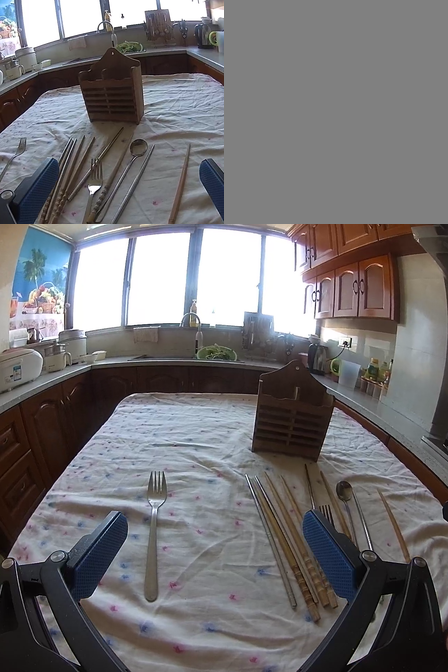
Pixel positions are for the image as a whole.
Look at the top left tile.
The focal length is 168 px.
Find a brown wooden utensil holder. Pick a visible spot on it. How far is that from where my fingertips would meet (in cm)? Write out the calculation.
Where the fingertips would meet: at (129, 156), depth ≈ 12.9 cm
Brown wooden utensil holder: at (112, 92), depth ≈ 39.5 cm
Ahead = object depth - fingertip depth = 39.5 - 12.9 = 26.6 cm
Right of the fingertips ≈ -3.9 cm
Down from the fingertips ≈ -7.8 cm
Total distance = √(ahead² + right² + down²) = √(26.6² + (-3.9)² + (-7.8)²) = 28.0 cm
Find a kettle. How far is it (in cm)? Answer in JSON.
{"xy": [203, 36], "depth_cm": 125.7}
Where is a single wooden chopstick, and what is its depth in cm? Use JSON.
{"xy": [175, 201], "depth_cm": 19.8}
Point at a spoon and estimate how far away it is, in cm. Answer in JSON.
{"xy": [135, 155], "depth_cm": 30.5}
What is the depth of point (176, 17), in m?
1.791
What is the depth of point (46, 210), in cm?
20.0
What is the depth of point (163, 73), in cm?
139.1
